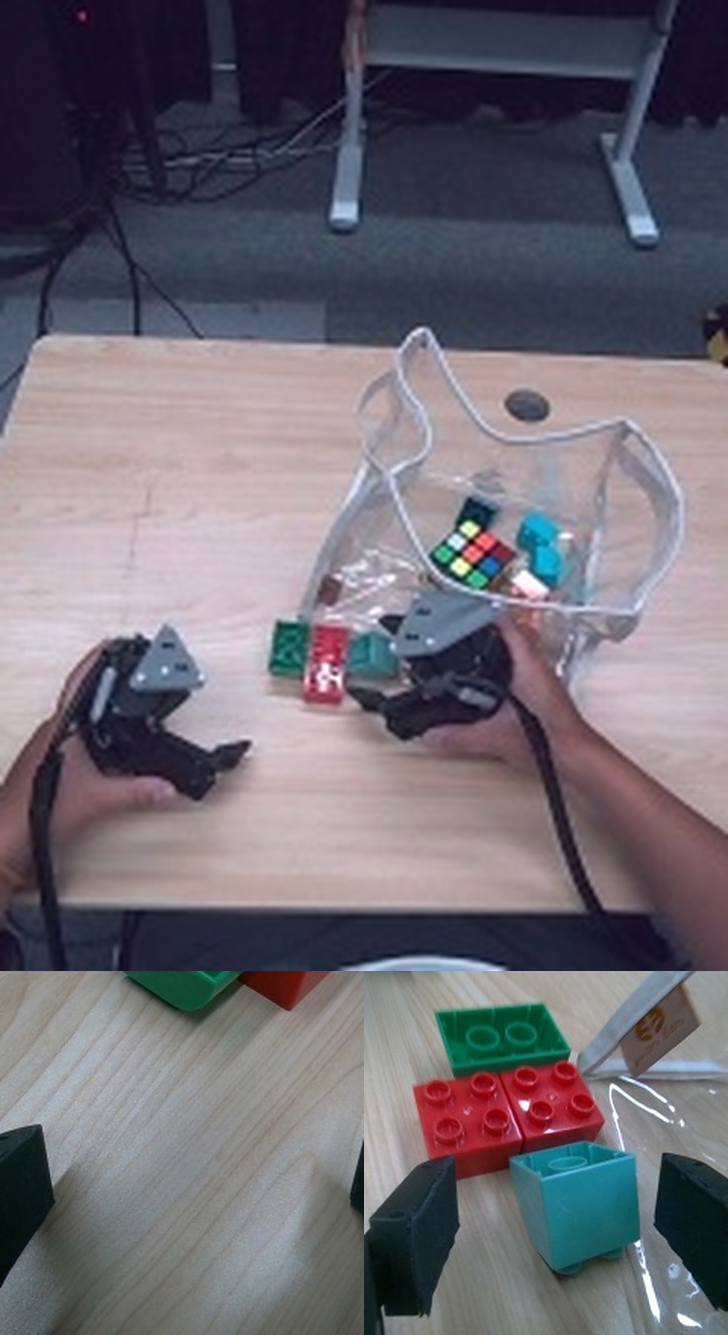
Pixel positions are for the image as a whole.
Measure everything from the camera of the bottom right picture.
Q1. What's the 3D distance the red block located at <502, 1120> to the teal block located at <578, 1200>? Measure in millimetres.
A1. 39mm

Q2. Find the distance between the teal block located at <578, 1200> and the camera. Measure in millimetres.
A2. 95mm

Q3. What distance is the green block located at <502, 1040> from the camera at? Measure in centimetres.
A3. 13.5cm

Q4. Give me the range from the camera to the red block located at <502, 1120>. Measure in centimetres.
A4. 11.4cm

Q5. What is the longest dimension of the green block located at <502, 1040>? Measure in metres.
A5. 0.045m

